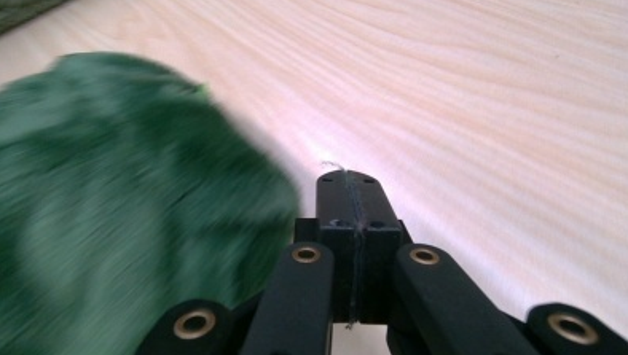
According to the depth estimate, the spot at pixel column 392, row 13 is 8.9 inches from the camera.
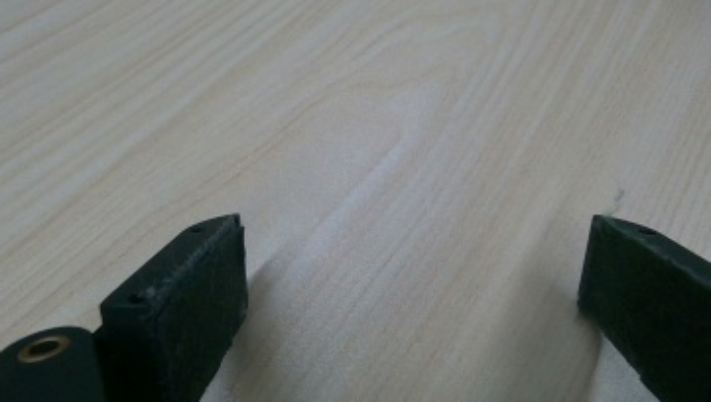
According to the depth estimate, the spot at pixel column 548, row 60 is 5.5 inches from the camera.
